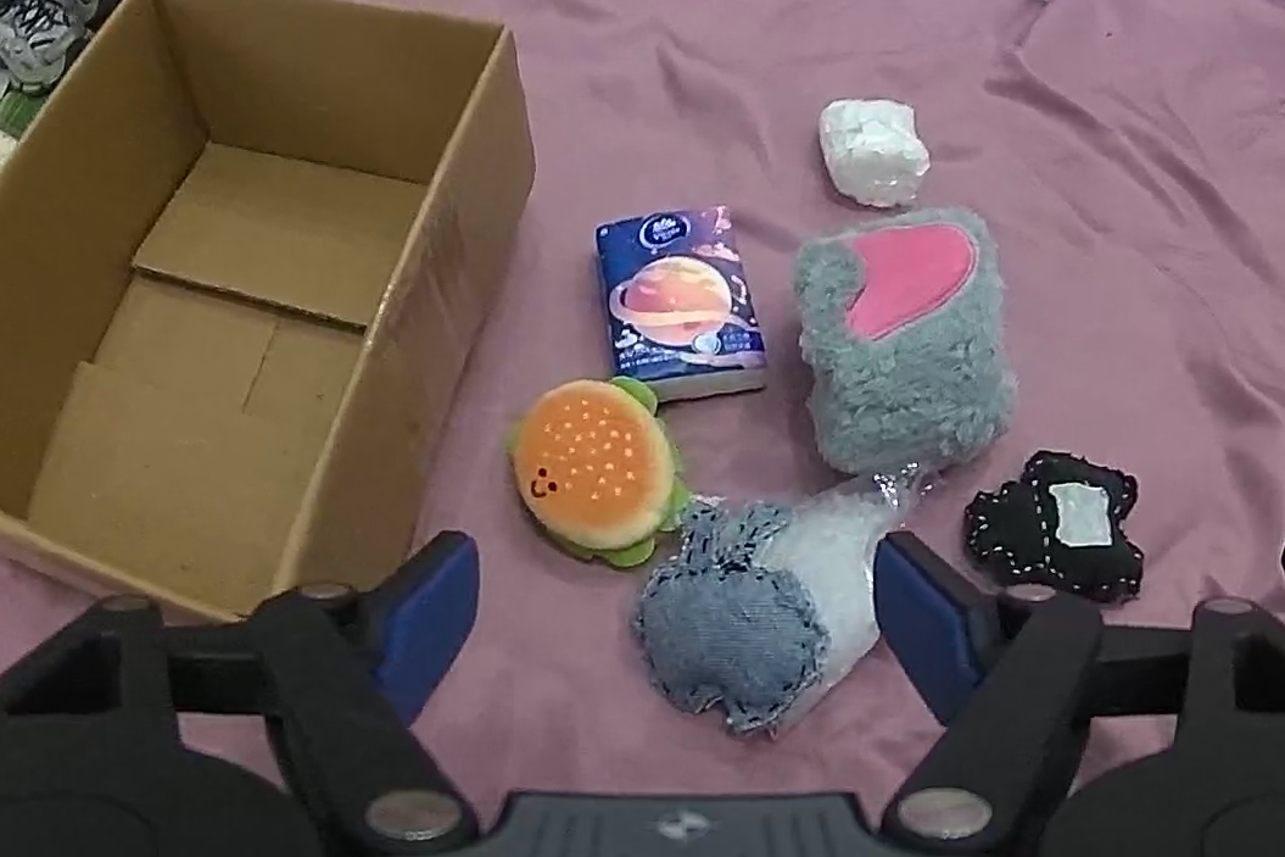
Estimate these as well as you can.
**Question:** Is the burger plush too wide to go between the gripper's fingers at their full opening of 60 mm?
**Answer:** no

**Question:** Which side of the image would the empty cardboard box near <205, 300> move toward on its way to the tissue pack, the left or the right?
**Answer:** right

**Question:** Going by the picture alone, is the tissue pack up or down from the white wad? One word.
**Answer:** down

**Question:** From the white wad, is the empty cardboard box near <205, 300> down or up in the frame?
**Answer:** down

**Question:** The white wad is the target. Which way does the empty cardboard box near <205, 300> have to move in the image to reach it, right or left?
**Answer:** right

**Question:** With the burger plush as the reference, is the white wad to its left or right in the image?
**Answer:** right

